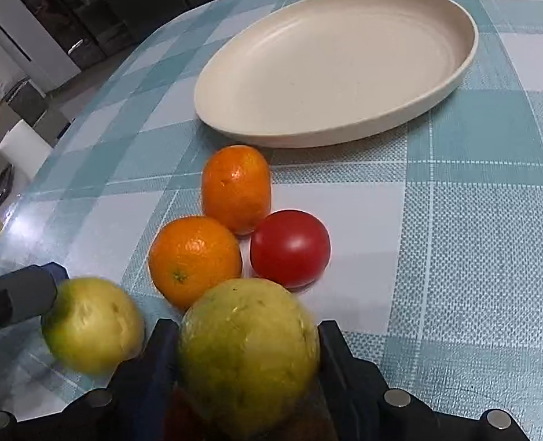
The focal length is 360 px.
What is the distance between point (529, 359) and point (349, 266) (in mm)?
95

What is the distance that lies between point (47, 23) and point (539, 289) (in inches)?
140.81

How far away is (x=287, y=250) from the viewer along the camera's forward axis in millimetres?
149

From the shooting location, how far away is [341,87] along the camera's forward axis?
24.4 cm

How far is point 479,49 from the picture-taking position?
0.706 feet

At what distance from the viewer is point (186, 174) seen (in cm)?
25.6

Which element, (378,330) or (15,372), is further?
(15,372)

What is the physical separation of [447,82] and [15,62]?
4.06 meters

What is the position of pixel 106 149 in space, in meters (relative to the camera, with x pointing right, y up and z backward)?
(-0.172, 0.078, -0.341)

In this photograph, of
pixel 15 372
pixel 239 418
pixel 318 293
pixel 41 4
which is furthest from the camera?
pixel 41 4

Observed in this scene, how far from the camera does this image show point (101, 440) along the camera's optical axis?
0.196 feet

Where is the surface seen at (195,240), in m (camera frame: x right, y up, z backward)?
(-0.034, -0.009, -0.156)

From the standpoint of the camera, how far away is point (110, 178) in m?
0.30

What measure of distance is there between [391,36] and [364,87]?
0.07 meters

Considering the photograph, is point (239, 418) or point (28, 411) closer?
point (239, 418)

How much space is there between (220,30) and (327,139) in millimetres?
333

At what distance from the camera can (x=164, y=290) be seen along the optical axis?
6.21 inches

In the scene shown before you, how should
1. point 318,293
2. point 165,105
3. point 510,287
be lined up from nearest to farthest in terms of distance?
1. point 510,287
2. point 318,293
3. point 165,105

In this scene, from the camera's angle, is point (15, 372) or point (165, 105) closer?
point (15, 372)

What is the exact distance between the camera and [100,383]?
17.1cm

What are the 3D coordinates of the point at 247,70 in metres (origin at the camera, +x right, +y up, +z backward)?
(-0.019, 0.129, -0.288)

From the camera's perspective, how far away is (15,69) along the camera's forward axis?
2749 millimetres

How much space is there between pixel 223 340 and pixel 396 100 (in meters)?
0.19
